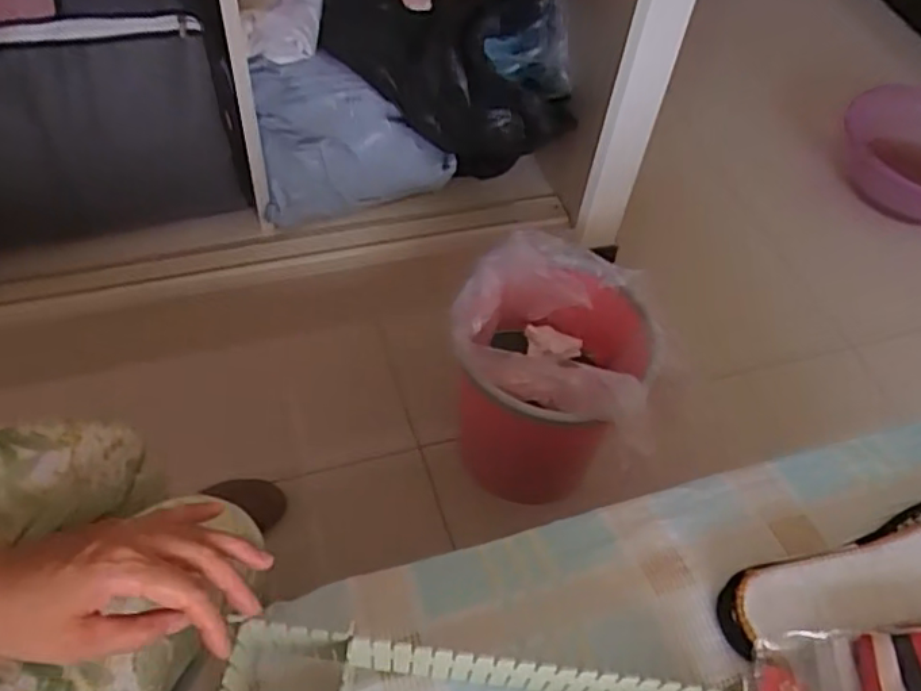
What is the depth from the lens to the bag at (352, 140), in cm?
115.7
